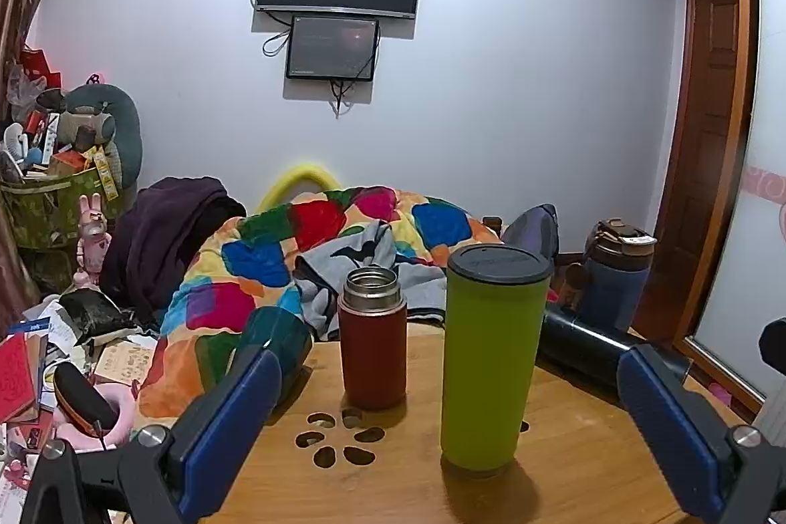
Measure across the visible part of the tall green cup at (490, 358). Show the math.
Physical span ≈ 6.1 cm
Opposite edges: (443, 351), (534, 366)
Apparent span = √((534 - 443)² + (366 - 351)²) = 92 px
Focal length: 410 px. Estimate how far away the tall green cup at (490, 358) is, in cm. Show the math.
Distance from the camera = focal length × physical span / apparent span = 410 × 6.1 / 92 = 27.2 cm
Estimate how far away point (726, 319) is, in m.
1.39
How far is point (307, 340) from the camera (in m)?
0.39
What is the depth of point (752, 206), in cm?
128.2
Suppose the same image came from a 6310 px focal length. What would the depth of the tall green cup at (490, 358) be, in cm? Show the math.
Distance from the camera = focal length × physical span / apparent span = 6310 × 6.1 / 92 = 418.4 cm
